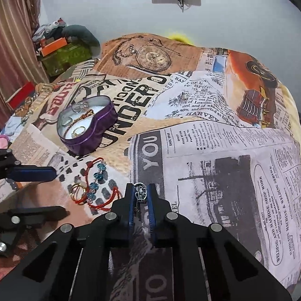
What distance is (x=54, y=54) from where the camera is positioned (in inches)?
37.99

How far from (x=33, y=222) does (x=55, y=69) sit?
175.9 cm

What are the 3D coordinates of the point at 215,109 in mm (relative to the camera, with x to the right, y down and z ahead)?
(95, -59, 188)

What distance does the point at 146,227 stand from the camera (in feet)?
0.334

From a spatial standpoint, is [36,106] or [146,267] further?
[36,106]

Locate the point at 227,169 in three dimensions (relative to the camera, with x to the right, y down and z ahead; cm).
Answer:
(8.6, 2.0, 14.1)

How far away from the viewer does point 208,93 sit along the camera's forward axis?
236 millimetres

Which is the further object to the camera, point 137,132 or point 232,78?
point 232,78

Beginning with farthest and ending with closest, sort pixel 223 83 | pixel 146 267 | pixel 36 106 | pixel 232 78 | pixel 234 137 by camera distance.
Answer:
pixel 36 106 > pixel 232 78 > pixel 223 83 > pixel 234 137 > pixel 146 267

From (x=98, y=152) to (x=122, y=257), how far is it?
4.44 inches

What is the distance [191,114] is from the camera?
7.31 inches

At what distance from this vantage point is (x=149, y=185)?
0.375 feet

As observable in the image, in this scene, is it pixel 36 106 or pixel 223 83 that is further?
pixel 36 106

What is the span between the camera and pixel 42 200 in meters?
0.110

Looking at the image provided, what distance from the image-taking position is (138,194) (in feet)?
0.384

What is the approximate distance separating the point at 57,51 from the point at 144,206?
1609mm

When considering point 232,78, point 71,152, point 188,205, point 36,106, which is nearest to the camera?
point 188,205

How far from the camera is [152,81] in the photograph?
0.888 ft

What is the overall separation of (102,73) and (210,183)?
1.622ft

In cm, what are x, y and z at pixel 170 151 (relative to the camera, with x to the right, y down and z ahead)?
(2.1, 0.1, 14.4)

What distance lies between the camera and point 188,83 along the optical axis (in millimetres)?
278

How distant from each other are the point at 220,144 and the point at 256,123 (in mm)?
134

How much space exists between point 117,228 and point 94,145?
143 millimetres
